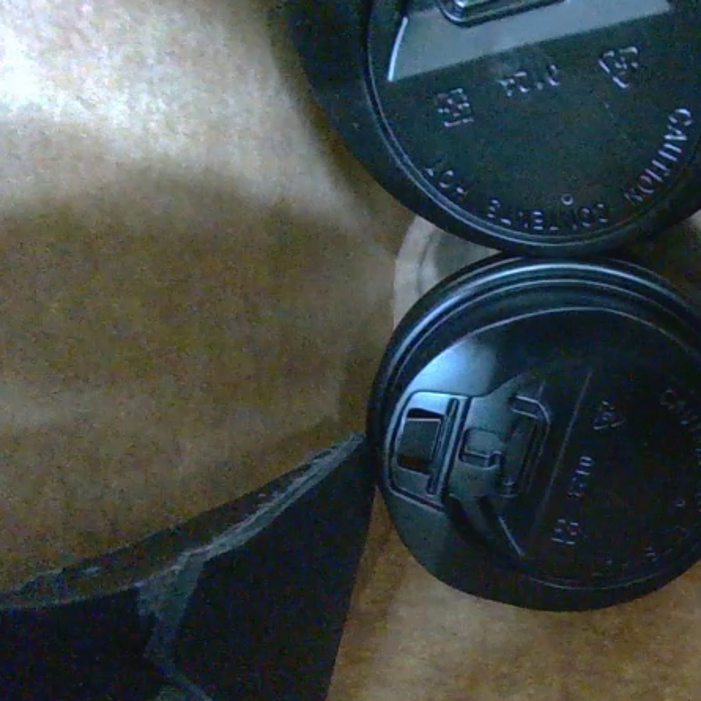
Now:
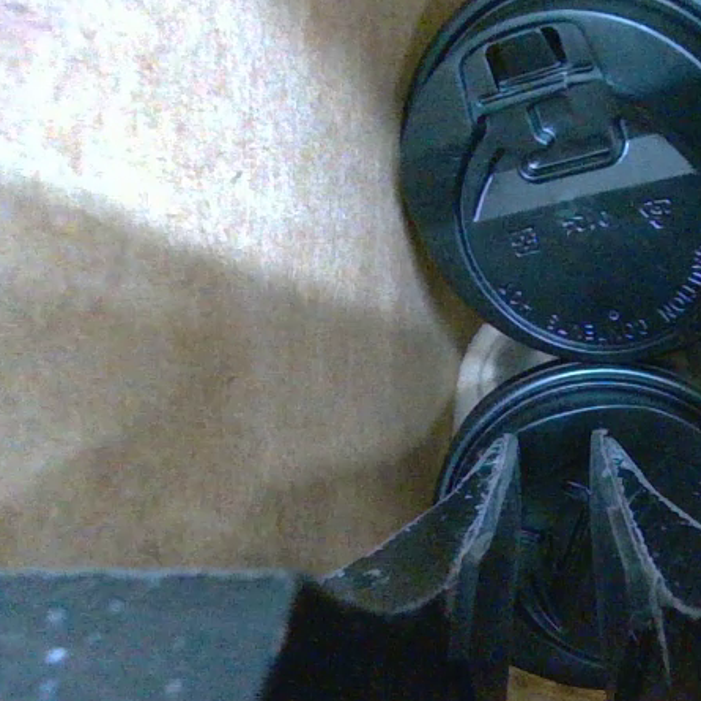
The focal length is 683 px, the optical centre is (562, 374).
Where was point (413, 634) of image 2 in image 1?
on the gripper
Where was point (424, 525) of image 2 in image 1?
on the gripper
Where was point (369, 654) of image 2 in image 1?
on the gripper
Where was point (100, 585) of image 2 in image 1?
on the gripper
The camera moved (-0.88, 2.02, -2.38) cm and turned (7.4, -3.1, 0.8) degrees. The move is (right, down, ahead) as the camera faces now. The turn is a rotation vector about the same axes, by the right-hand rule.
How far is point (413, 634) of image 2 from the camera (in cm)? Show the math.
In image 1: it moves with the camera, so can't triangulate
Depth by eye ≈ 4.4 cm
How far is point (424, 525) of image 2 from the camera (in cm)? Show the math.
In image 1: it moves with the camera, so can't triangulate
Depth by eye ≈ 9.4 cm
